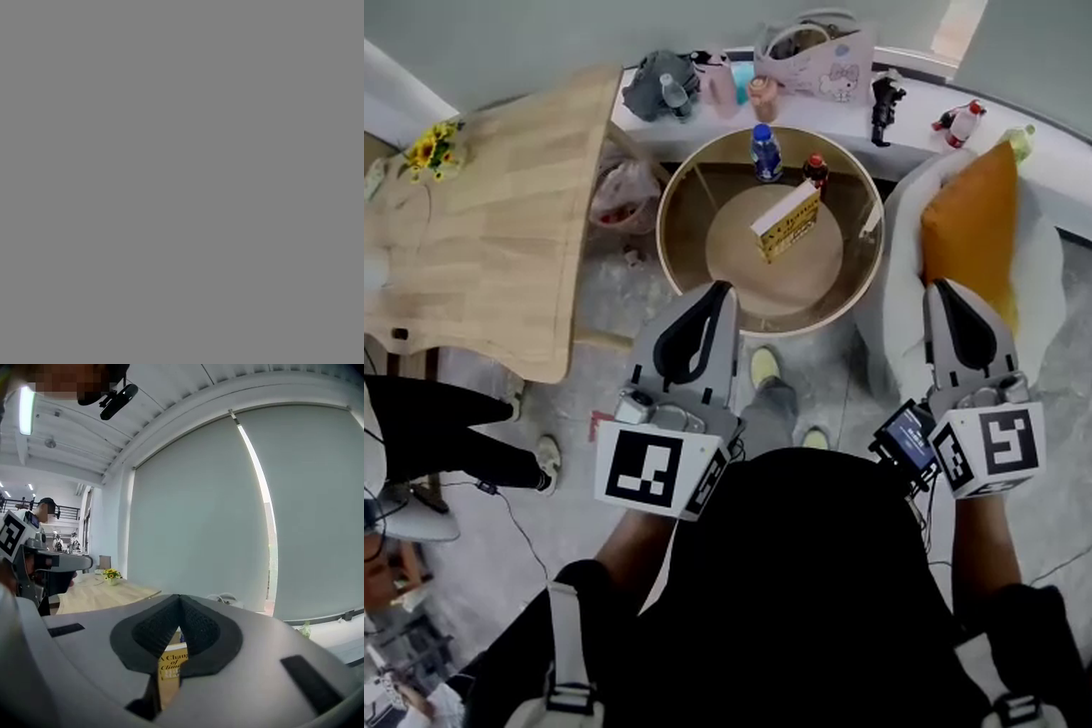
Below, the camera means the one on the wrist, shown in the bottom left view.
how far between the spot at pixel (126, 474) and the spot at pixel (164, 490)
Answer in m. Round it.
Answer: About 0.98m apart.
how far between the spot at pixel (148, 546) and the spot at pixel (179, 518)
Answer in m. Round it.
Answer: About 0.58m apart.
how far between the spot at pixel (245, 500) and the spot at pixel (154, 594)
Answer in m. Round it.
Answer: About 1.04m apart.
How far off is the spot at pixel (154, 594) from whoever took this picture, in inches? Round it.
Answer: That's 32in.
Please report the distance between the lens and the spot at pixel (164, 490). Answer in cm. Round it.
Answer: It's roughly 119cm from the lens.
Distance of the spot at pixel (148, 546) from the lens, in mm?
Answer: The spot at pixel (148, 546) sits about 1343mm away.
